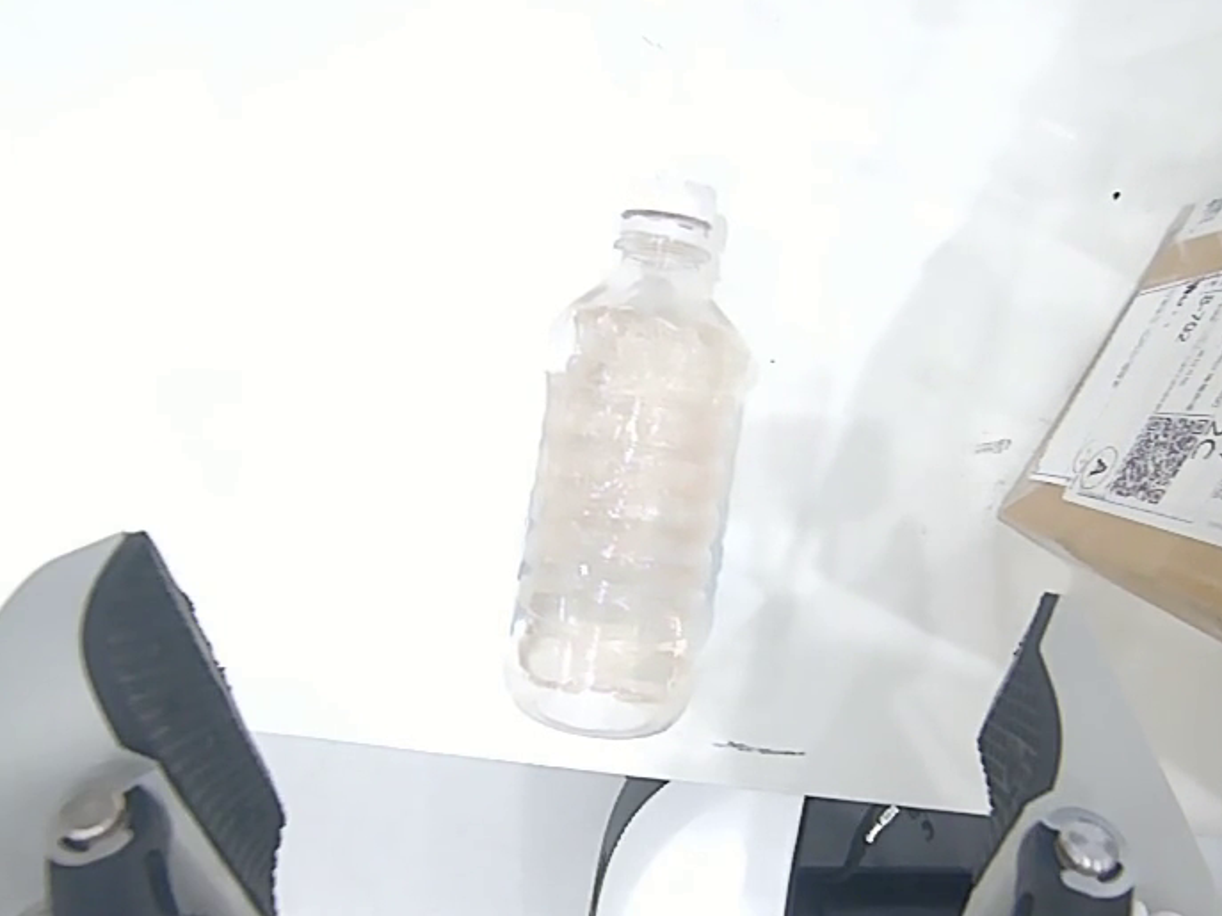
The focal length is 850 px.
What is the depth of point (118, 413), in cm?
32.7
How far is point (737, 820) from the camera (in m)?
0.655
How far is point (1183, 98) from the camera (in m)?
0.284
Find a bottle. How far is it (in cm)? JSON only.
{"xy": [651, 374], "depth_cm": 26.5}
